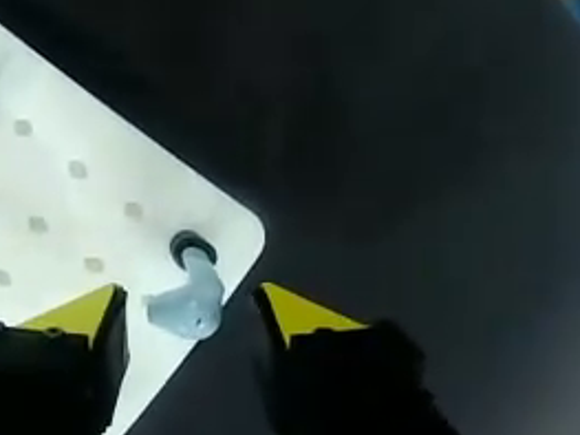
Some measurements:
Depth check: which is nearer the camera, the point at x=43, y=162 or the point at x=245, y=102? point at x=43, y=162
Which of the point at x=197, y=36 and the point at x=532, y=71 is at the greater distance from the camera? point at x=532, y=71
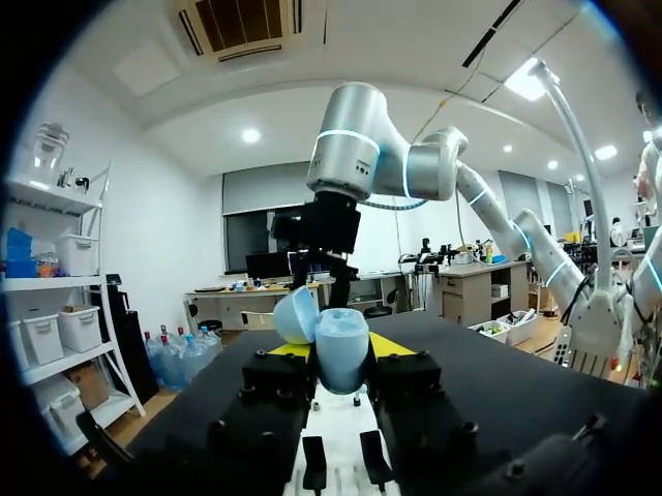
Depth check: which is nearer the camera, the point at x=294, y=317 or the point at x=382, y=85? point at x=294, y=317
